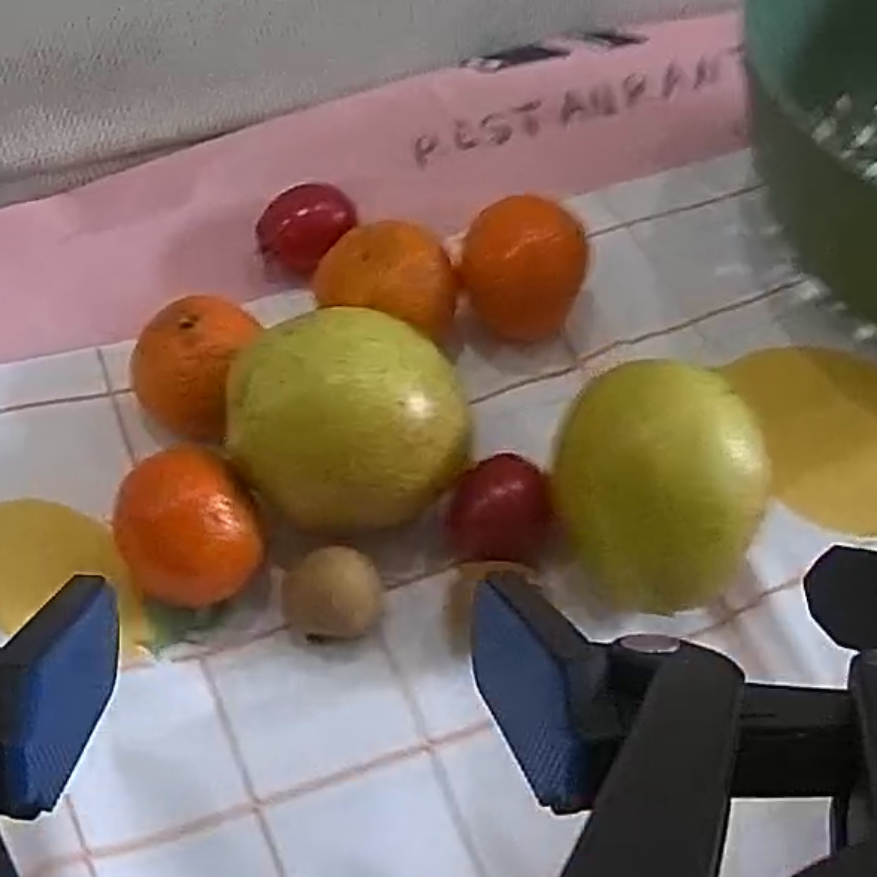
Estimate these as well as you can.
(1) quick q: the tangerine @ x=181, y=519 or the pear @ x=347, y=410, which is smaller in real life?
Solution: the tangerine
(2) What should the robot do to move the tangerine @ x=181, y=519 to where the pear @ x=347, y=410 is? Give the distances along the camera's left/right, up/down and forward/back. Answer in centimeters.
Solution: right: 4.4 cm; up: 2.9 cm; forward: 0.1 cm
